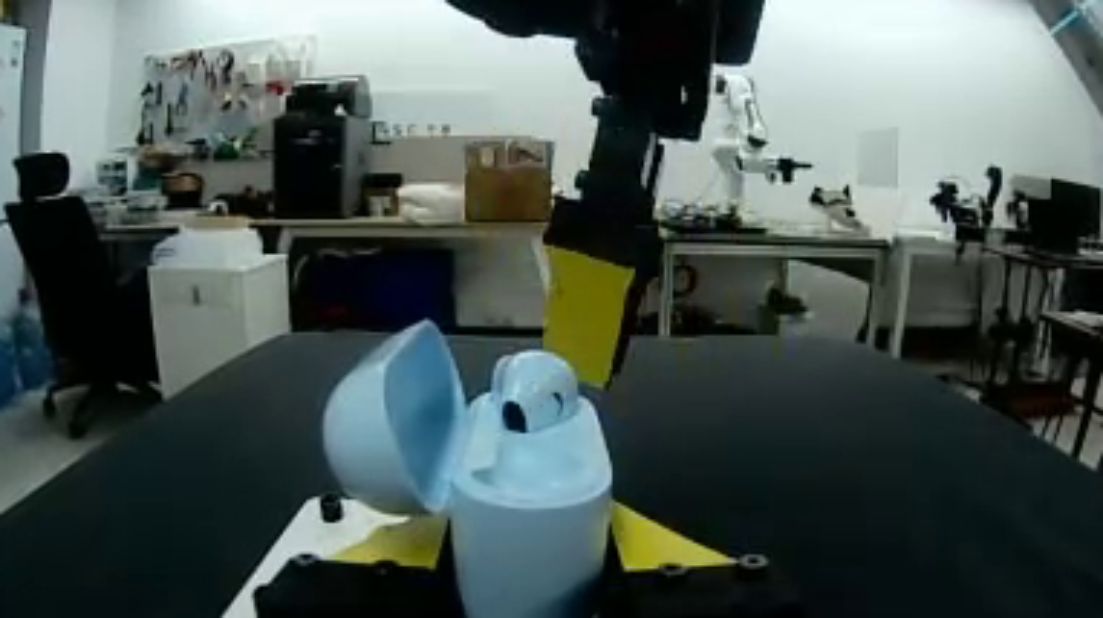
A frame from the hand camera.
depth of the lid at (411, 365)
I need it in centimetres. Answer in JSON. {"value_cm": 10}
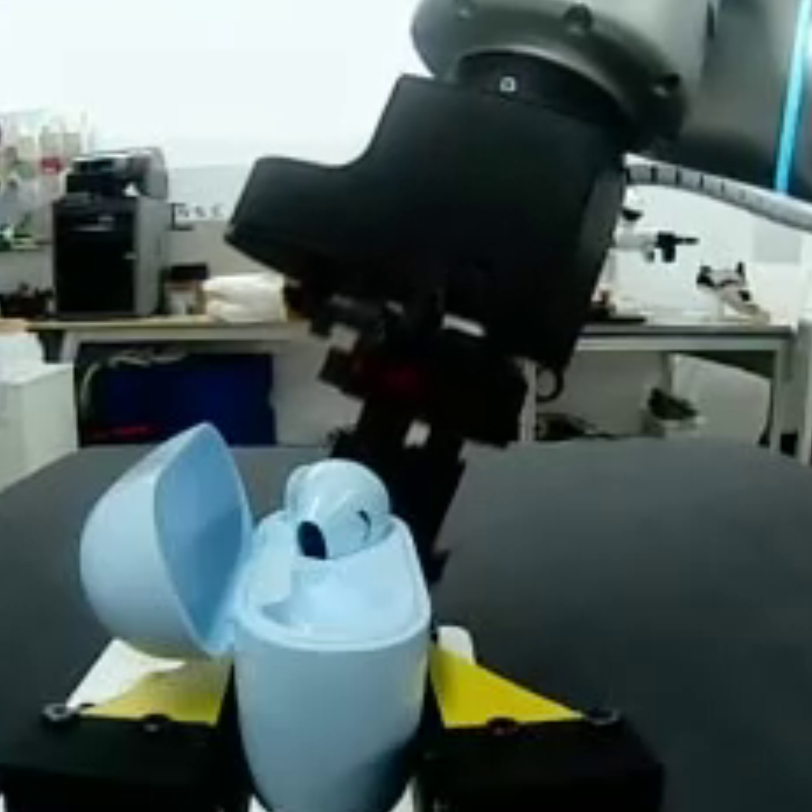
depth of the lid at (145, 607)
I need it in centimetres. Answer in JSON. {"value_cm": 10}
